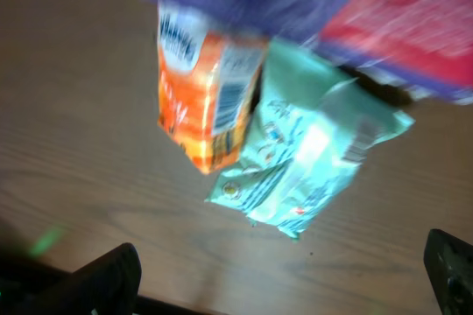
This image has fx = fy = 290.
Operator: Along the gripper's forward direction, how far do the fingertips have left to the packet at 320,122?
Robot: 0.059 meters ahead.
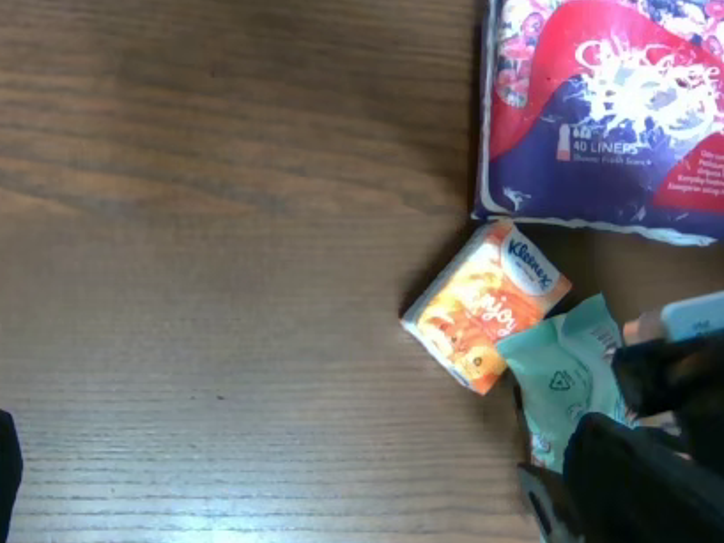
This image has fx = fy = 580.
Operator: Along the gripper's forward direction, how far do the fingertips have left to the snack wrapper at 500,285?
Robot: 0.177 meters ahead.
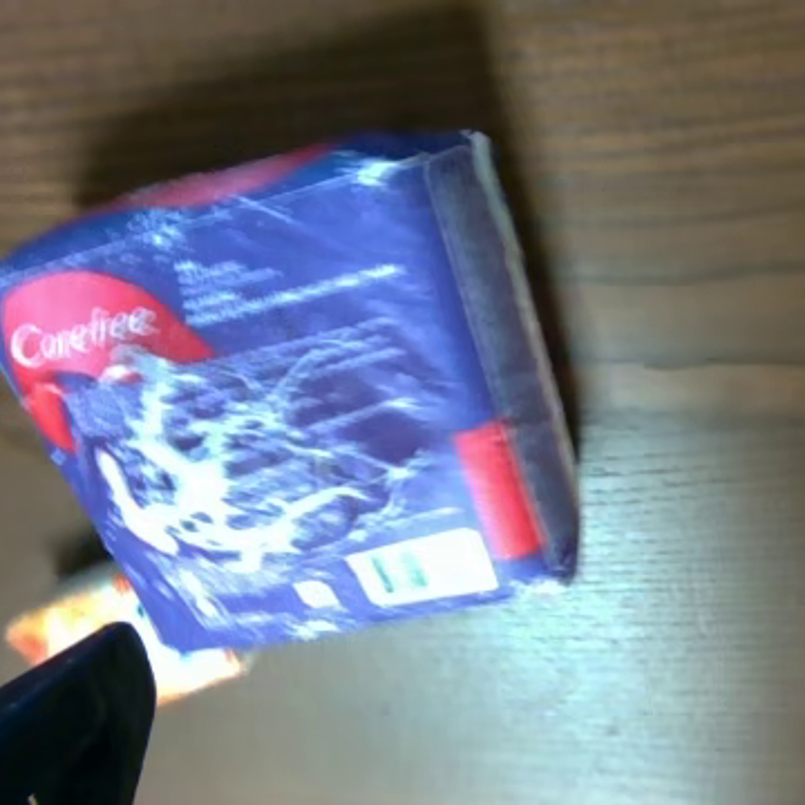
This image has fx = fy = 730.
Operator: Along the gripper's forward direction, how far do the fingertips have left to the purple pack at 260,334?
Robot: 0.081 meters ahead.
